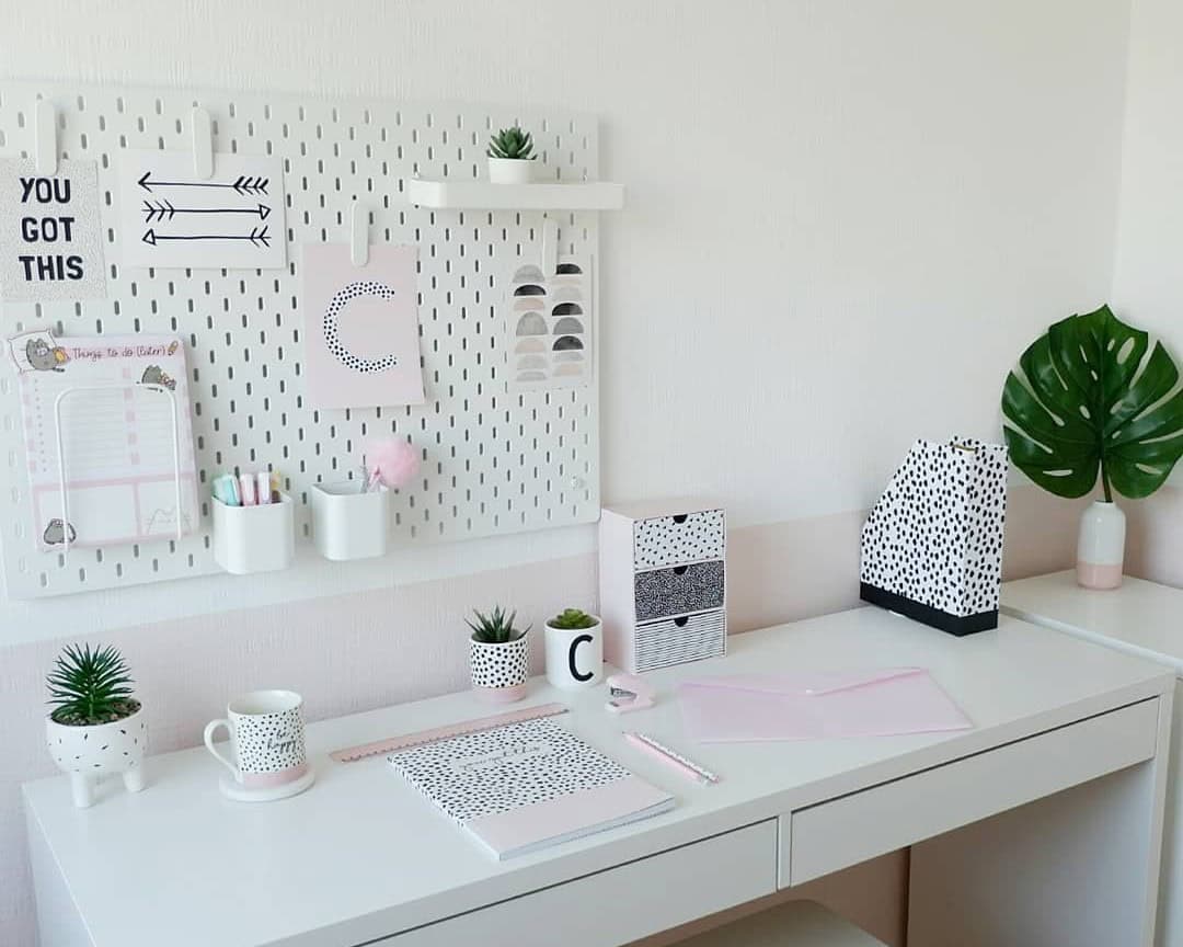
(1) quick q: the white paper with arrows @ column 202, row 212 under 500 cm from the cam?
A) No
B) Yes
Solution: B) Yes
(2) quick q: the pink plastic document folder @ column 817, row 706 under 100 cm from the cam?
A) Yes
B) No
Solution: B) No
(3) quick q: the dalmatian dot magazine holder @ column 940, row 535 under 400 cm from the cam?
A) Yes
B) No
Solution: A) Yes
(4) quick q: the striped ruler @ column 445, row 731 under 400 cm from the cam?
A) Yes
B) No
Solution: A) Yes
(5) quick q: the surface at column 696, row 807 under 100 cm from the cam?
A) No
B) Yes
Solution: A) No
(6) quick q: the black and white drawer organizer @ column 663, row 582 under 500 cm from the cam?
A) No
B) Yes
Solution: B) Yes
